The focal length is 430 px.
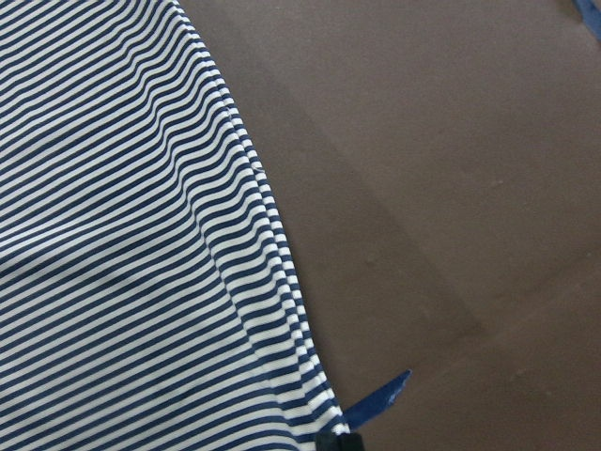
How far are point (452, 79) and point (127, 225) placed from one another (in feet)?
0.628

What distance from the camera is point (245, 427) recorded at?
202 millimetres

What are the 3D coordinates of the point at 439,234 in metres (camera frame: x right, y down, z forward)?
(0.070, 0.005, 0.223)

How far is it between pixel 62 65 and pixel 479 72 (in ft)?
0.785

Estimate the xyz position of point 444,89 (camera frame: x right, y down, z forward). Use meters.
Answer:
(0.076, -0.072, 0.231)

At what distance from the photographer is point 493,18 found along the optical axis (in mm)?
232

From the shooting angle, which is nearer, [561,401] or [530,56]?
[561,401]

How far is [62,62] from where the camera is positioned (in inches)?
10.19

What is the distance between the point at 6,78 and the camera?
0.260 m

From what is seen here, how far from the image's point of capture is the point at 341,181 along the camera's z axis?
9.13 inches

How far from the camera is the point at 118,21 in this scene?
256 millimetres

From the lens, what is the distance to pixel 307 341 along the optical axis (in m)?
0.186

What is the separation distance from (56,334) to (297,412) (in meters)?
0.135

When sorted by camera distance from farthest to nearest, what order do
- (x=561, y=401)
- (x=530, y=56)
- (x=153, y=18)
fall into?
(x=153, y=18) > (x=530, y=56) > (x=561, y=401)

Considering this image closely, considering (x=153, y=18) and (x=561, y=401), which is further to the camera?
(x=153, y=18)

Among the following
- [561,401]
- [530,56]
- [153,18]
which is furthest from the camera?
[153,18]

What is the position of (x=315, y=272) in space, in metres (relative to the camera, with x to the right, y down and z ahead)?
(0.007, 0.026, 0.228)

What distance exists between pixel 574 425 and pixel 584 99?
162mm

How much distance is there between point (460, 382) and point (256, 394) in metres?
0.100

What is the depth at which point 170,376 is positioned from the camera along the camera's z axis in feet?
0.708

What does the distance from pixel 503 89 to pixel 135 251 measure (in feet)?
0.698

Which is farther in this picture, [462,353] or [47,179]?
[47,179]

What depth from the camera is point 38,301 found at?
0.232 metres
